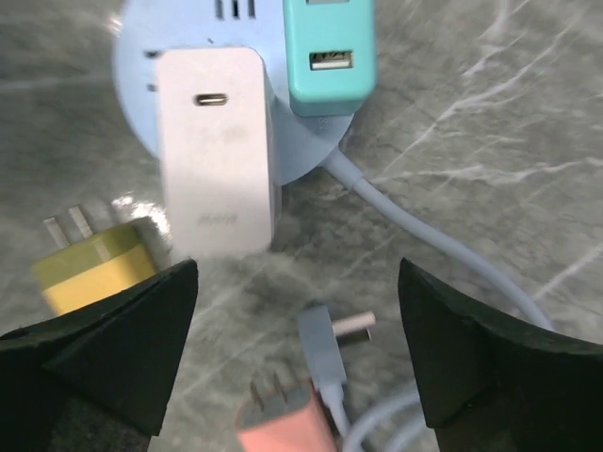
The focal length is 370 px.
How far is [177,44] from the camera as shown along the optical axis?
146 mm

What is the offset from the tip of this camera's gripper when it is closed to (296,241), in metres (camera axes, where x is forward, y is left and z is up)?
(0.040, 0.001, 0.009)

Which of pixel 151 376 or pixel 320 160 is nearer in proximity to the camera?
pixel 151 376

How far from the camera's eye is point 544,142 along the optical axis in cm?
18.3

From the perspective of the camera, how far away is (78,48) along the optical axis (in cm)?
17.3

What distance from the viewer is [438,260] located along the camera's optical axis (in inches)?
7.58

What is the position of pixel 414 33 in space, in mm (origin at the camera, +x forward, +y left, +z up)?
(174, -50, 90)

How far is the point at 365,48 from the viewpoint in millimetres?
105

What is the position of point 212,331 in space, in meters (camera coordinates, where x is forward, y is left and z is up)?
(0.197, 0.051, -0.057)

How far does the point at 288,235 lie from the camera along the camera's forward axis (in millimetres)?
189

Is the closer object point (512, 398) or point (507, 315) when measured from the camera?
point (512, 398)

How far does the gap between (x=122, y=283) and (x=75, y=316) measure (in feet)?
0.26

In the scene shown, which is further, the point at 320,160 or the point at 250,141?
the point at 320,160

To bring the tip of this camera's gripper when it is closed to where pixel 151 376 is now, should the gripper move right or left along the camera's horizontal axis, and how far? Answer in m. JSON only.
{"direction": "left", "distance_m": 0.041}

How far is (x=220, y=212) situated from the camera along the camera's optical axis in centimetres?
10.1

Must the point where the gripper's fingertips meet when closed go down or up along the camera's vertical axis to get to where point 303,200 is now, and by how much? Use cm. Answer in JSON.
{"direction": "up", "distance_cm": 3.0}

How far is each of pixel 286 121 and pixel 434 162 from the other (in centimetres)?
7.9

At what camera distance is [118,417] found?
0.09 metres

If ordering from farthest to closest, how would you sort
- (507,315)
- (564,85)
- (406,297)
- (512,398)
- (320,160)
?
(564,85) > (320,160) > (406,297) > (507,315) > (512,398)

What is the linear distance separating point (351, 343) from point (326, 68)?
14.4cm

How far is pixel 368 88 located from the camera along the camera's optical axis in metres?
0.11

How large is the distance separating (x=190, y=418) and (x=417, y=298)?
15.6cm

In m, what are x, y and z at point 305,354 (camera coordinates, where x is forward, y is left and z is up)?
(0.193, 0.002, -0.068)

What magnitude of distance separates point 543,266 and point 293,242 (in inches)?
5.20

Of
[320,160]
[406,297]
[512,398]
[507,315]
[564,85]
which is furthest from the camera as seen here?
[564,85]

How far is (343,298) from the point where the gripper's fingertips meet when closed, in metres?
0.06

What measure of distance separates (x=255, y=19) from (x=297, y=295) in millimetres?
128
